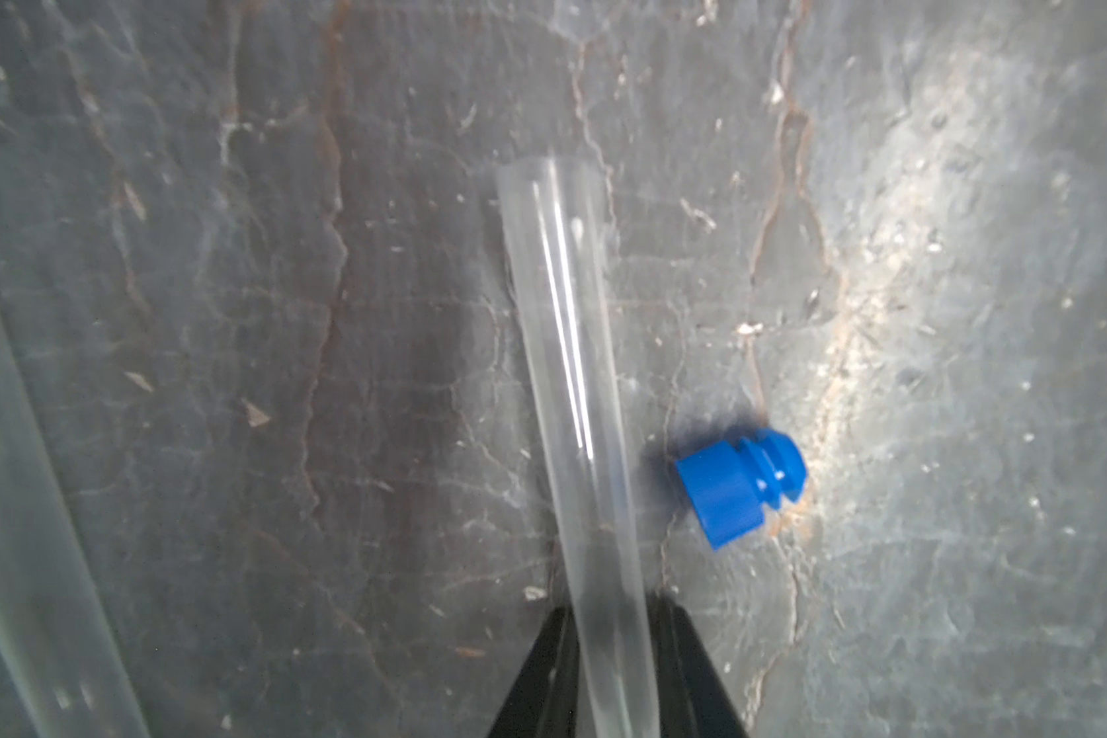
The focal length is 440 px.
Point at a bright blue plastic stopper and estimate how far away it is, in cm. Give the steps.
Location: (737, 477)
Opposite edges: (693, 507), (800, 453)
Span in the image = sqrt((800 - 693)^2 + (507 - 453)^2) = 120 px
Real span ≈ 2.0 cm
Depth = focal length * real span / span in the image = 440 * 2.0 / 120 = 7.3 cm
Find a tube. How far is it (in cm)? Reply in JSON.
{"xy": [552, 191], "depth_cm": 7.8}
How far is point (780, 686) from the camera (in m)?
0.10
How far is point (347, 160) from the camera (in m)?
0.08
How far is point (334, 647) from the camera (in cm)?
10.1
